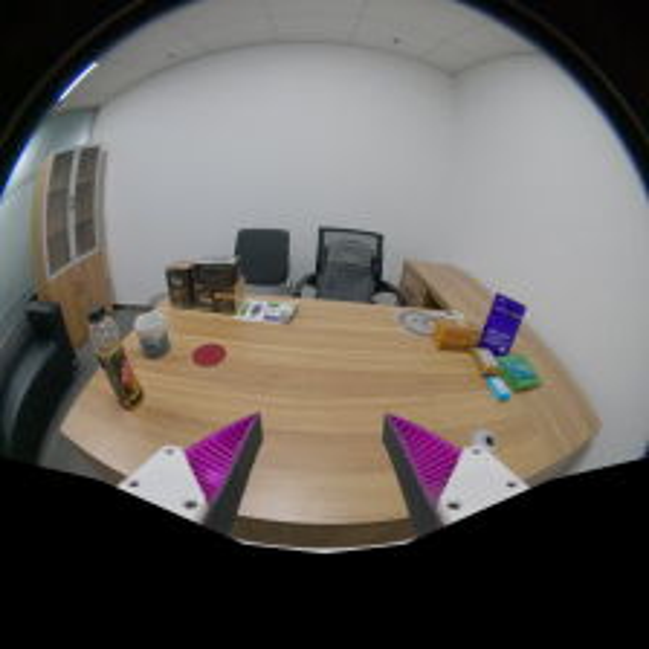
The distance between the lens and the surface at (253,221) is 182.4 cm.
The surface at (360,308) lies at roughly 89.9 cm from the camera.
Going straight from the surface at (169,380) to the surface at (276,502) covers 36.8 cm.
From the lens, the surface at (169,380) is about 49.2 cm away.
